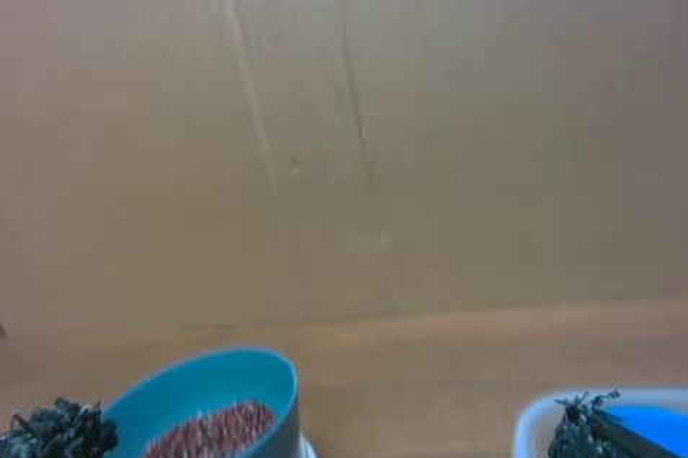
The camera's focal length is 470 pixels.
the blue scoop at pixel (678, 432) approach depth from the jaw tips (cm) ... 13
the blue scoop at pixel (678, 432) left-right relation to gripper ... right
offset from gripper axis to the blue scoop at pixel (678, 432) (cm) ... 20 right, 13 down
